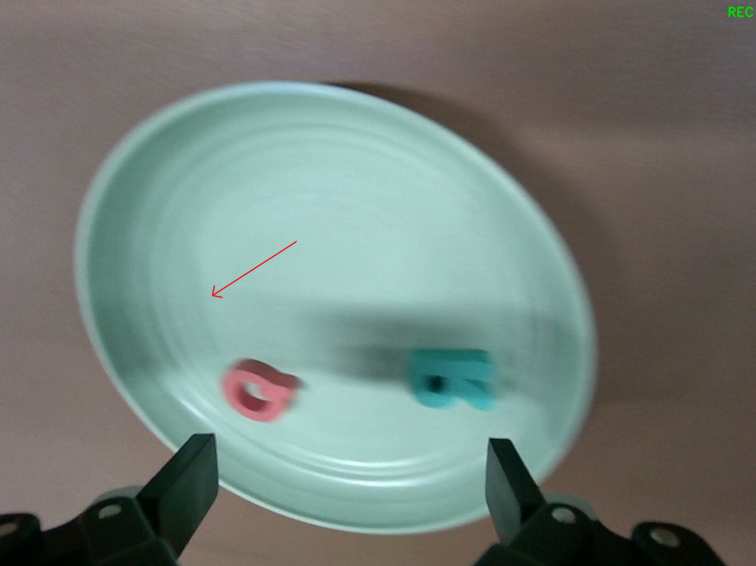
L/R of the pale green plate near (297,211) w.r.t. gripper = left
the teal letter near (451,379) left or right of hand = right
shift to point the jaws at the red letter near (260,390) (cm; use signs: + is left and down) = +4.6, -1.1
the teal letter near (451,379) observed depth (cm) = 18.3
